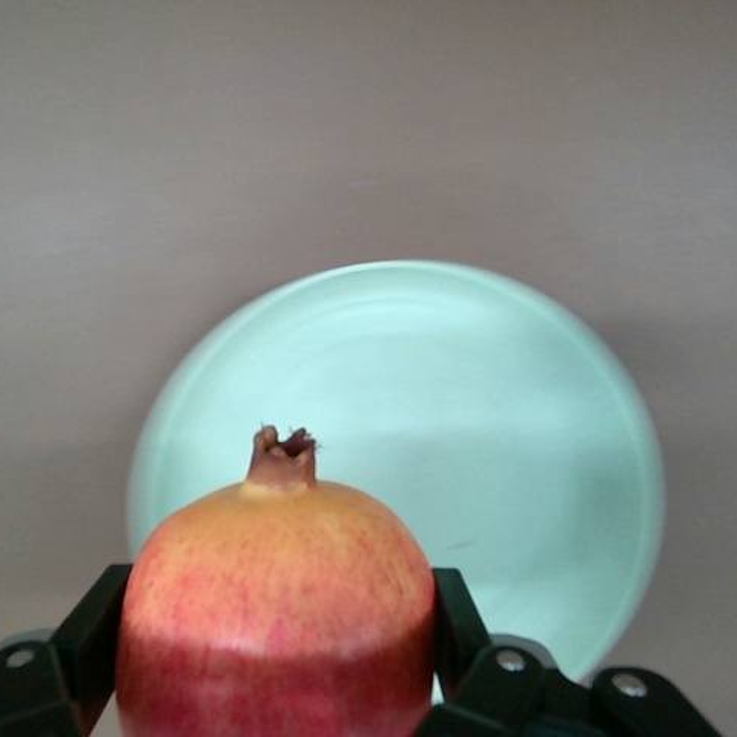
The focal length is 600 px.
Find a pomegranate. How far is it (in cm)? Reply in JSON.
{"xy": [278, 605], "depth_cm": 11.1}
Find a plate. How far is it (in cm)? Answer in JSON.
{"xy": [455, 398], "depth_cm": 27.6}
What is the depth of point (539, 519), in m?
0.282
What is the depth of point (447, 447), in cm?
27.9
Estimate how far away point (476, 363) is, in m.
0.272
